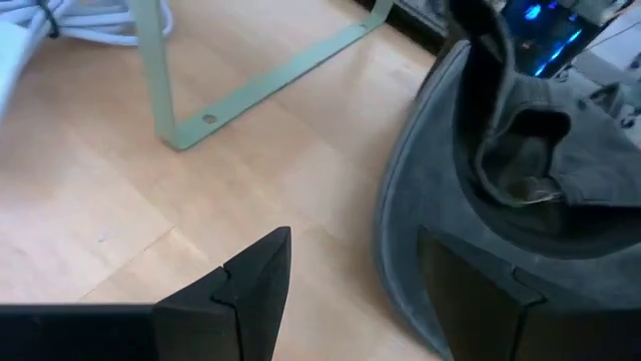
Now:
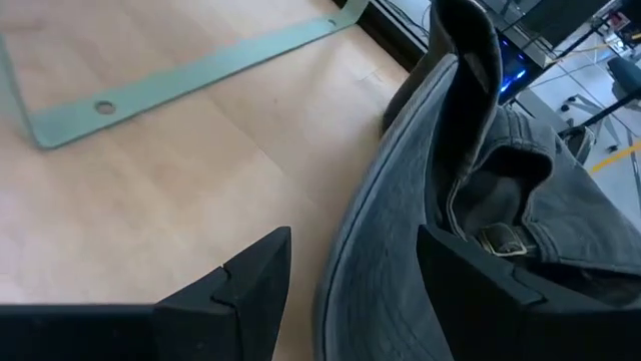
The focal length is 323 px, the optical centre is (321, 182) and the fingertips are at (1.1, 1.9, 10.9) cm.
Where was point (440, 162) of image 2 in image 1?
[466, 130]
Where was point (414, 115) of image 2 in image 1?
[431, 94]
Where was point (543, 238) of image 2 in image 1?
[569, 186]
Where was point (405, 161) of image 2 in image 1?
[431, 128]
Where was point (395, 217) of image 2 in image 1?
[427, 171]
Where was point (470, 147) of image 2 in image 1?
[490, 114]
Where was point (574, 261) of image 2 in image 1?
[601, 201]
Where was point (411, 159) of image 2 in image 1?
[436, 126]
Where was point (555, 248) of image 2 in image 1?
[581, 192]
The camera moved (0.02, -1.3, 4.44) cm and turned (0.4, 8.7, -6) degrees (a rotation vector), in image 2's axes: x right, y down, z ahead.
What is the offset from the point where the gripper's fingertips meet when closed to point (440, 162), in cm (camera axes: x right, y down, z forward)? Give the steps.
In image 1: (466, 130)
Lens distortion: small
With the camera's turn undone = (466, 130) rotated by (-0.4, -8.7, 6) degrees = (415, 147)
Disparity in x = 415 - 440 = -25 px
Pixels from centre = 415 - 321 = 94 px
Depth = (focal length * move right - pixels from centre * move ahead) / disparity = (323 * 0.02 - 94 * 4.44) / (-25) = (6.46 - 417.36) / (-25) = -410.9 / (-25) = 16.4 cm
Right of the camera = (x - centre x) * depth / focal length = (440 - 321) * 16.4 / 323 = 6.0 cm
Down from the camera = (y - centre y) * depth / focal length = (162 - 182) * 16.4 / 323 = -1.0 cm
Offset = (right, down, depth) - fingertips = (6.0, -1.0, 16.4) - (1.1, 1.9, 10.9) = (4.9, -2.9, 5.5) cm
Between the fingers? no
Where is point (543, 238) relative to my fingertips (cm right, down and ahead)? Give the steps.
In image 1: (569, 186)
Lens distortion: small
With the camera's turn undone = (569, 186) rotated by (-0.4, -8.7, 6) degrees = (497, 209)
Disparity in x = 497 - 543 = -46 px
Pixels from centre = 497 - 321 = 176 px
Depth = (focal length * move right - pixels from centre * move ahead) / disparity = (323 * 0.02 - 176 * 4.44) / (-46) = (6.46 - 781.44) / (-46) = -774.98 / (-46) = 16.8 cm
Right of the camera: about 11.7 cm
Down from the camera: about 2.9 cm
Offset = (right, down, depth) - fingertips = (11.7, 2.9, 16.8) - (1.1, 1.9, 10.9) = (10.6, 1.0, 5.9) cm
Between the fingers? no
